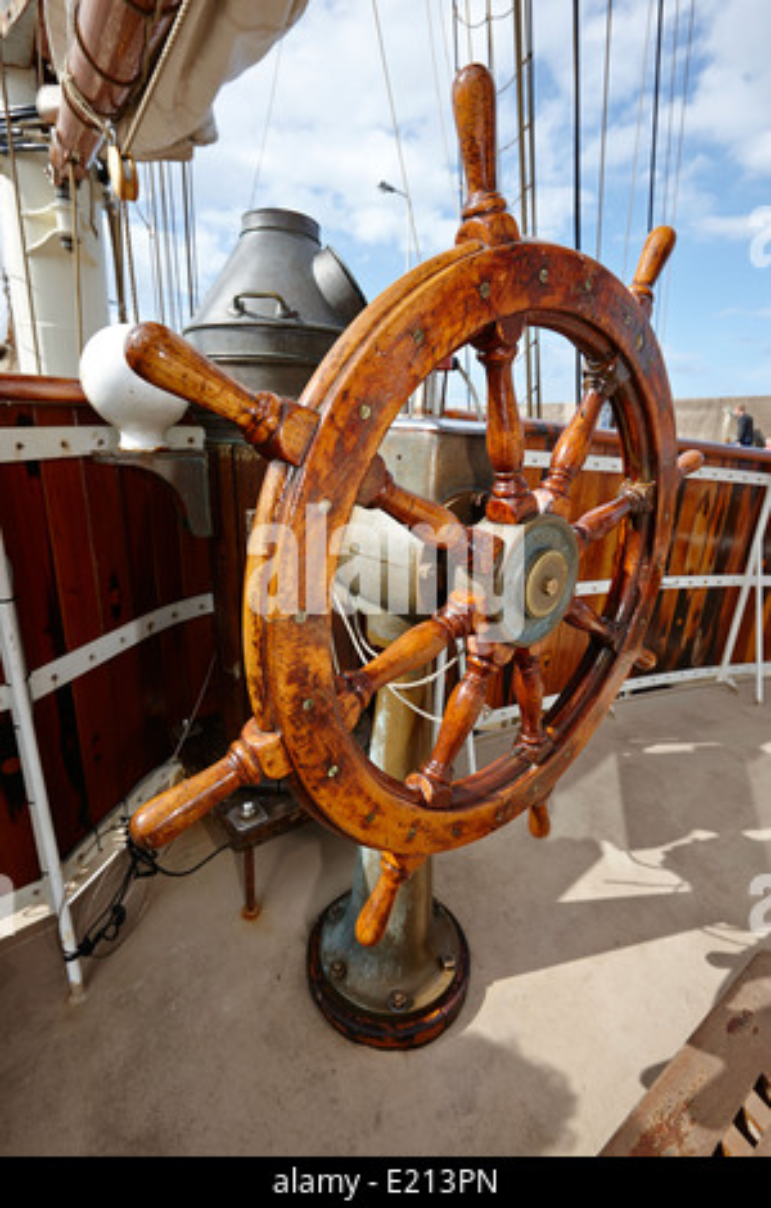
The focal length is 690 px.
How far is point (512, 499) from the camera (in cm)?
97.6
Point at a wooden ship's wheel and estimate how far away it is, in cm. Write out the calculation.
Position in the image: (481, 561)
Endpoints: (358, 939), (489, 75)
Apparent size = sqrt((489 - 358)^2 + (939 - 75)^2) = 874 px
Actual size: about 114.3 cm
Depth = focal length * actual size / apparent size = 690 * 114.3 / 874 = 90.2 cm
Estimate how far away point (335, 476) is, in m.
0.784
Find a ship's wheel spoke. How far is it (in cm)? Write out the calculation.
Position in the image: (505, 427)
Endpoints: (497, 325), (512, 523)
Apparent size = sqrt((512 - 497)^2 + (523 - 325)^2) = 199 px
Actual size: about 27.9 cm
Depth = focal length * actual size / apparent size = 690 * 27.9 / 199 = 96.7 cm
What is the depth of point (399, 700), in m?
1.350
